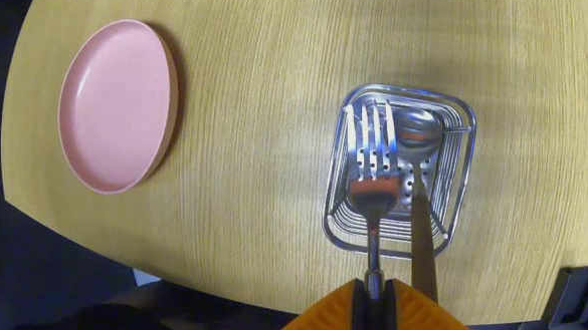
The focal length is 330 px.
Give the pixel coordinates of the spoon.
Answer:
(419, 134)

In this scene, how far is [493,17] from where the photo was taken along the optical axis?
0.708ft

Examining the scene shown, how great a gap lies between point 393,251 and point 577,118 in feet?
0.676

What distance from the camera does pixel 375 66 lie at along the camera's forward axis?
0.252 m

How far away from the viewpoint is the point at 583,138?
0.195 m

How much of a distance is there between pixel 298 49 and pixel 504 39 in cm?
17.9

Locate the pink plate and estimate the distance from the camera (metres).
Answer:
(118, 105), 0.340 metres

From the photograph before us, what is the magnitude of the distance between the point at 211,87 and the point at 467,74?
0.231 metres

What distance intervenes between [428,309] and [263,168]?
0.206m

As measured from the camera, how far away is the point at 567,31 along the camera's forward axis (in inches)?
7.54

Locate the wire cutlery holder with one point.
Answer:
(455, 179)

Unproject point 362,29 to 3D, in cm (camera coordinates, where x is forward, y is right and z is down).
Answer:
(25.4, 5.3, -13.2)

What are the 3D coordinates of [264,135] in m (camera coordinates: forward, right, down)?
(0.287, -0.026, -0.029)

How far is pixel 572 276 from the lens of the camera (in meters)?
0.187

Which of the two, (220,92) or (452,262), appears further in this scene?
(220,92)

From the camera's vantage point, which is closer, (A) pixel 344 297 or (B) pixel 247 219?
(A) pixel 344 297

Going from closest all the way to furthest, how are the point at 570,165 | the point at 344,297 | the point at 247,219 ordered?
the point at 344,297 → the point at 570,165 → the point at 247,219

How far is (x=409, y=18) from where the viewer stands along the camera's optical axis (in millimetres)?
240

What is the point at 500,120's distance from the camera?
221 mm

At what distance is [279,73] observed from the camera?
279 millimetres

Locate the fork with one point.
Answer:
(372, 157)
